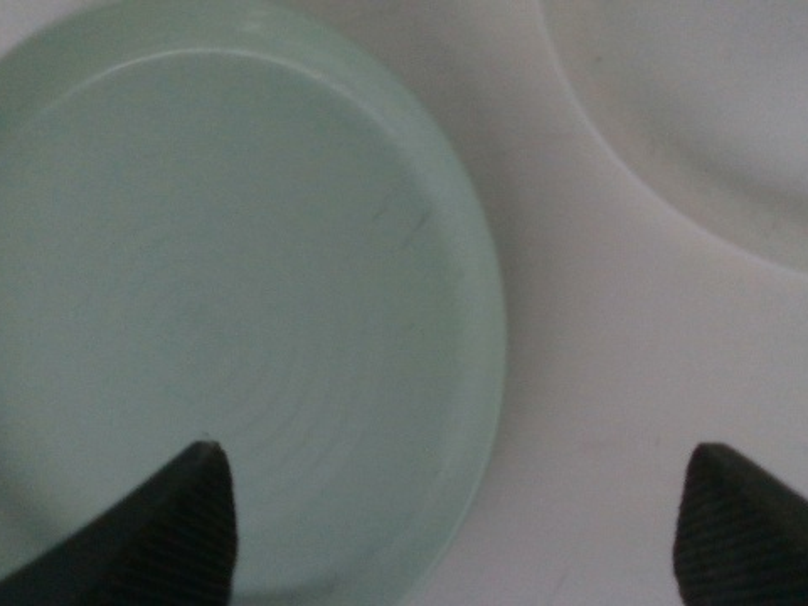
Q: Is the white bowl at column 781, row 118 beyond where the jaws end up after a 20 cm advance along their pointing direction?
A: Nope.
Q: Is the white bowl at column 781, row 118 within 5 cm of the gripper's line of approach?
A: Nope.
Q: sideways offset the green bowl at column 192, row 303 vs gripper
Tell me briefly.
A: Around 6.9 cm left.
